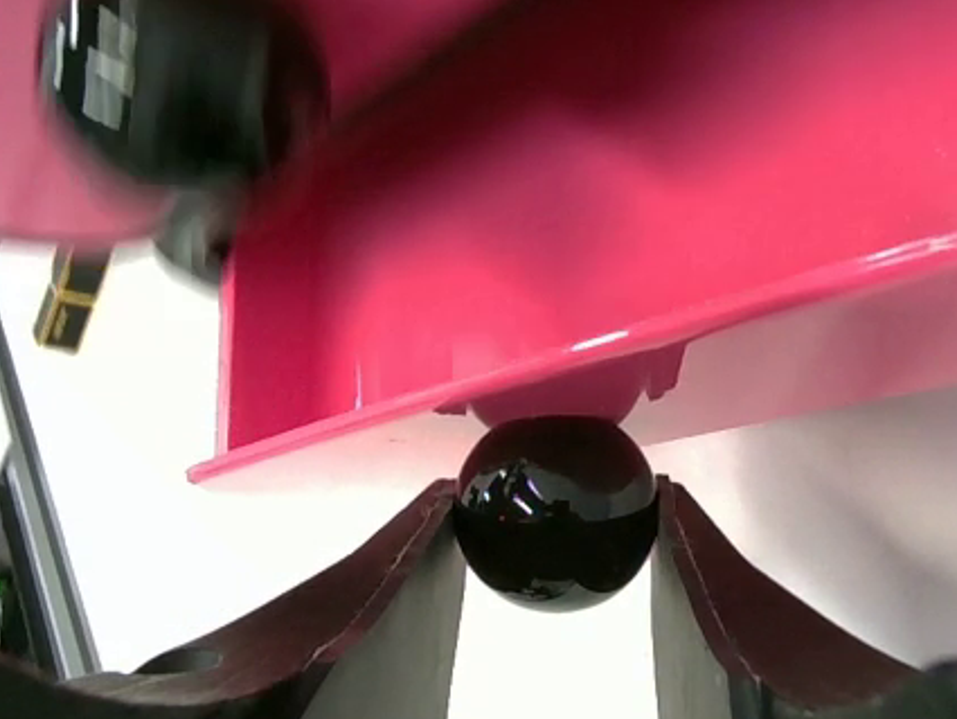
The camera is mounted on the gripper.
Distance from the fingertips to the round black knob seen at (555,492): 3.1 centimetres.
